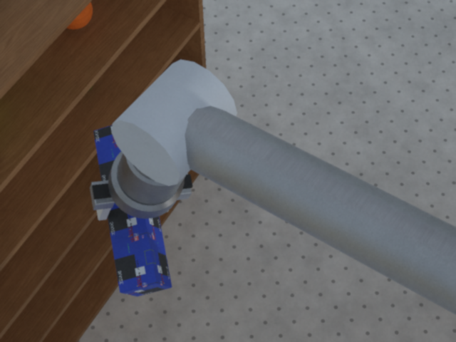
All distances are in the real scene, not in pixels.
Work out how far the spot at 102,236 is from the spot at 164,293. -> About 0.2 meters
camera to the spot at 131,289 longer than camera to the spot at 85,30? Yes or no? -> No
Which is farther from the spot the photo was taken from, the spot at 286,35 or the spot at 164,293? -> The spot at 286,35
Is the spot at 147,283 nearer than 2 meters to the camera or not? Yes or no? -> Yes
How far from the spot at 85,30 is the spot at 147,283? -> About 0.6 meters
what depth is the spot at 119,179 at -> About 0.8 meters
I'd like the distance from the camera to the spot at 102,236. -> About 1.7 meters
